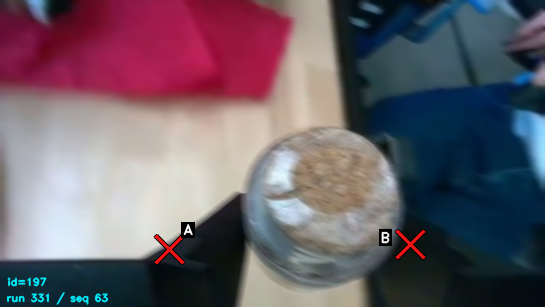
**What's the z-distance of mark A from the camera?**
6.4cm

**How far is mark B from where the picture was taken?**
7.1cm

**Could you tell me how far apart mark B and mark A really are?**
5.7cm

